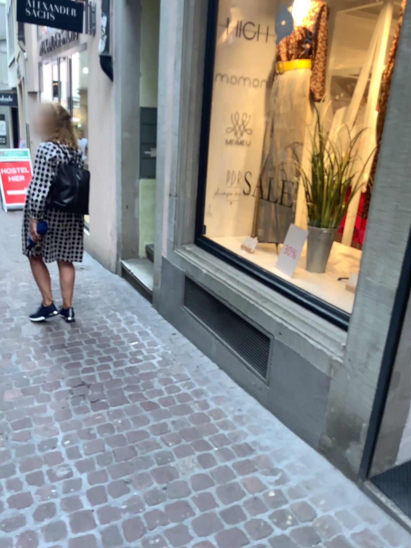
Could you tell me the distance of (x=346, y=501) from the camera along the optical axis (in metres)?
1.80

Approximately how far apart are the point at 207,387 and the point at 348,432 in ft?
3.12

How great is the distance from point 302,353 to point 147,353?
129 cm

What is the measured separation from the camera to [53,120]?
123 inches

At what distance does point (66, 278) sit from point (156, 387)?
1.31m

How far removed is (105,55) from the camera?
4.38 metres

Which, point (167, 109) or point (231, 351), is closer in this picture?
point (231, 351)

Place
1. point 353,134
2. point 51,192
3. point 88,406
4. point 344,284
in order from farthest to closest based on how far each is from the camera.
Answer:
point 353,134
point 51,192
point 344,284
point 88,406

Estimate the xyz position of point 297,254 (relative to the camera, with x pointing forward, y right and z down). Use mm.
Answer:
(3092, 640, -91)

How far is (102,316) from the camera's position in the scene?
12.1 ft

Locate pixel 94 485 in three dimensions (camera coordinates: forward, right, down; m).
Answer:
(1.86, -0.46, 0.90)

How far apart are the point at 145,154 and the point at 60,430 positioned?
306 cm

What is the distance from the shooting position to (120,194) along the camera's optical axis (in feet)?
15.1

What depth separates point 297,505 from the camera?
1780 millimetres

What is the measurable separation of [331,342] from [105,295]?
104 inches

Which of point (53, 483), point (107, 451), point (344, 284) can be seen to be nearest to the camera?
point (53, 483)

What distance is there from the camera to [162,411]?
241 centimetres

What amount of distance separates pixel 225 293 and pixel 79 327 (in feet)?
4.30

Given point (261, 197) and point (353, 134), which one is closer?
point (261, 197)

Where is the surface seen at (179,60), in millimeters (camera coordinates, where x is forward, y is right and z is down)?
(3006, -167, -1394)

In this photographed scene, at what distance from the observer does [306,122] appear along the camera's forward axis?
2.74 metres

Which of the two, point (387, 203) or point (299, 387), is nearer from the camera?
point (387, 203)

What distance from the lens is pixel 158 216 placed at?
366cm
